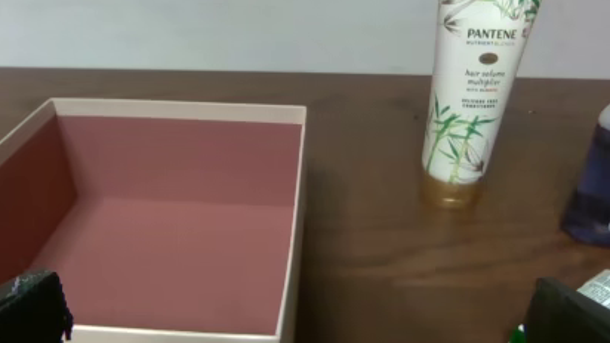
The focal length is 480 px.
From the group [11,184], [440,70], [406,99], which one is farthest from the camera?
[406,99]

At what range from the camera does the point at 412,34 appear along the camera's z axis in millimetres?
576

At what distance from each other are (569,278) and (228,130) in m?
0.252

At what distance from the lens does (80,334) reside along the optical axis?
182mm

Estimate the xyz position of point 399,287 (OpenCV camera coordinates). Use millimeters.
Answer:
(61, 75, 320)

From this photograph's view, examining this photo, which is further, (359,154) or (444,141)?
(359,154)

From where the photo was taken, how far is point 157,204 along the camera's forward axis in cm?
38.3

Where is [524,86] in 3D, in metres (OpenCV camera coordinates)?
(0.266, -0.104, 0.583)

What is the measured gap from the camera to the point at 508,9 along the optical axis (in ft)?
1.002

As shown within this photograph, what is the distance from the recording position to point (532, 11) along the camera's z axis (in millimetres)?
308

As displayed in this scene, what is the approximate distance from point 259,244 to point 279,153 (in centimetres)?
6.7

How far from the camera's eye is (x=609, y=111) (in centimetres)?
32.3

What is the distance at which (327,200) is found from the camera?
396 millimetres

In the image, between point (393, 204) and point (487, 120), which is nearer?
point (487, 120)

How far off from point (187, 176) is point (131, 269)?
8.1cm

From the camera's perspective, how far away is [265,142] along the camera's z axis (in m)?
0.346

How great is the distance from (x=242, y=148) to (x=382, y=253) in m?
0.125

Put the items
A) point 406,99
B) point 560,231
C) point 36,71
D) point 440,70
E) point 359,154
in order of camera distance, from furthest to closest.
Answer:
point 36,71, point 406,99, point 359,154, point 560,231, point 440,70

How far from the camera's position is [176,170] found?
14.45 inches

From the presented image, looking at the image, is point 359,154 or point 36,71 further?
point 36,71

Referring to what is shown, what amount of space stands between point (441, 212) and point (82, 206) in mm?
285

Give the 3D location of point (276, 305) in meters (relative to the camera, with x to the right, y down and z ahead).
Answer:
(-0.018, 0.083, 0.304)

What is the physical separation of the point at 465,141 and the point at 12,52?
0.578 m
